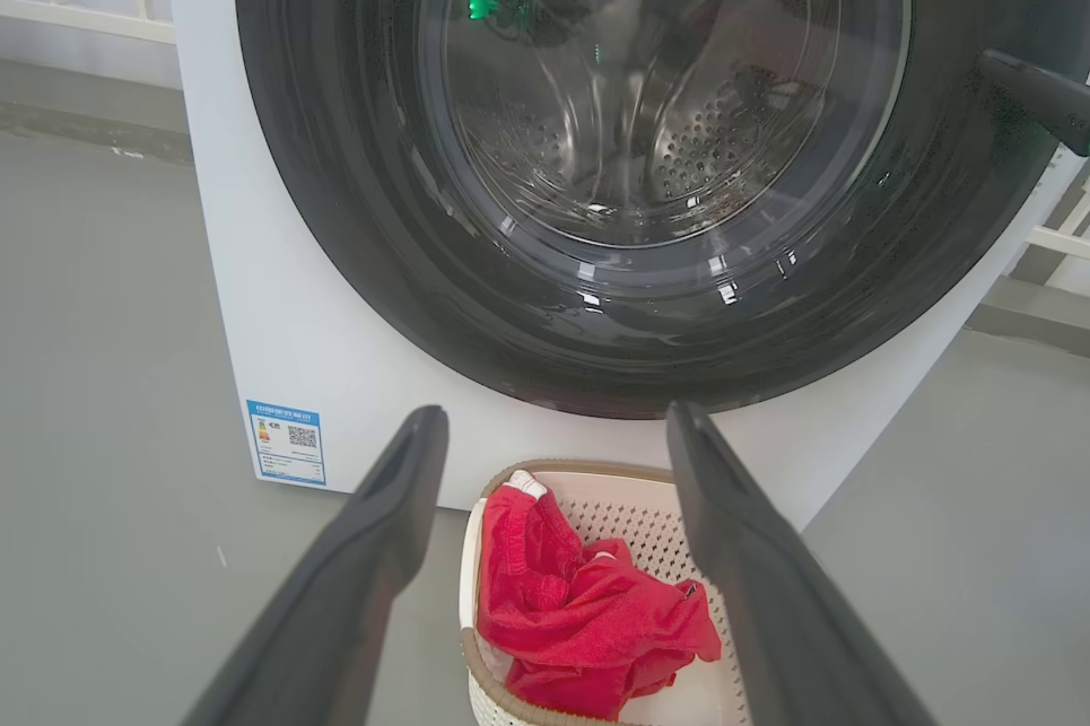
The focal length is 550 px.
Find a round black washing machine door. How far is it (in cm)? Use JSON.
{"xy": [376, 216], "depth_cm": 37.5}
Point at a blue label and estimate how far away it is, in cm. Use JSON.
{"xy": [286, 442], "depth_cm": 55.5}
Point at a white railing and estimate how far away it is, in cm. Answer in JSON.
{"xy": [3, 5], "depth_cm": 104.4}
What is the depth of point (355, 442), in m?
0.551
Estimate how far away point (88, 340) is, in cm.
73.3
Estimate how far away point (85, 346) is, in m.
0.722
